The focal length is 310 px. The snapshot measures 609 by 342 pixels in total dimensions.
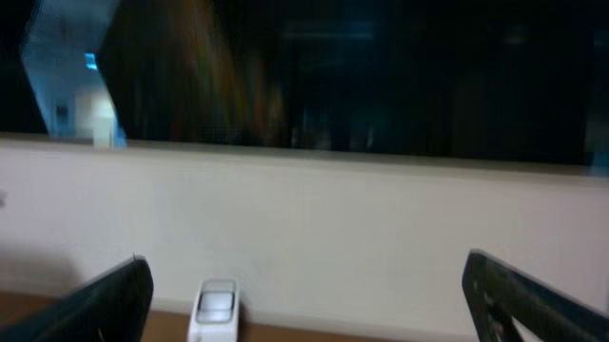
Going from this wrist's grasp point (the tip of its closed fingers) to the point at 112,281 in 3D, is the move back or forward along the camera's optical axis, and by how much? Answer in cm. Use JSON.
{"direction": "back", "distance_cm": 1.8}

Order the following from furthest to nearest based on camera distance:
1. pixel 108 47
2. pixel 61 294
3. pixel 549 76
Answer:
pixel 61 294 > pixel 108 47 > pixel 549 76

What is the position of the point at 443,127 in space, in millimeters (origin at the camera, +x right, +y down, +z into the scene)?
(294, -87, 636)

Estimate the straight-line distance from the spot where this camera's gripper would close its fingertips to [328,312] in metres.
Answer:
0.672

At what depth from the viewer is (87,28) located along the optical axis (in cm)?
71.4

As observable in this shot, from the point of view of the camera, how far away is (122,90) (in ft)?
2.356

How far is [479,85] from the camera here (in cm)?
61.9

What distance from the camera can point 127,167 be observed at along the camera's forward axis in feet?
2.360

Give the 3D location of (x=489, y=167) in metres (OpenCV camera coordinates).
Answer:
(0.381, -0.004, 0.623)

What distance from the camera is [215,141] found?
0.700 meters

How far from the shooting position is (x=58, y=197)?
753 mm

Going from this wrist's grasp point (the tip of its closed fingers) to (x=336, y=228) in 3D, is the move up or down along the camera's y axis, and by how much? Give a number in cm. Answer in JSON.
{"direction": "down", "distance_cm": 9.4}

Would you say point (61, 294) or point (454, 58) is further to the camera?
point (61, 294)

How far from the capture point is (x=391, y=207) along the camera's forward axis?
655mm

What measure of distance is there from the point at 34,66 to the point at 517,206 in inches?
44.96

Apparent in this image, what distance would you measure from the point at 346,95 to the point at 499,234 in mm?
427

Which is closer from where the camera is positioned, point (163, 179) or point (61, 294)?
point (163, 179)

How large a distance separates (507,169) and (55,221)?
3.439 ft

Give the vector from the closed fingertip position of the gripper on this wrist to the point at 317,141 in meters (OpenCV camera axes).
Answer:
(0.034, -0.097, 0.577)

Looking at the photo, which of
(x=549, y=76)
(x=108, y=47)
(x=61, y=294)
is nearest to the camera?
(x=549, y=76)

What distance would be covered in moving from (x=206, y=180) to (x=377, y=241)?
0.403 metres

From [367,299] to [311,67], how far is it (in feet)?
1.713

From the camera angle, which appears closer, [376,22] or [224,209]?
[376,22]

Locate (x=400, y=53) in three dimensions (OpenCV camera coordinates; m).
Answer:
(0.202, -0.238, 0.631)

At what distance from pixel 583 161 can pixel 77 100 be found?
1121 mm

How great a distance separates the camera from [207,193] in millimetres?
703

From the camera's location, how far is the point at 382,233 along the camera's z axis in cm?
66.4
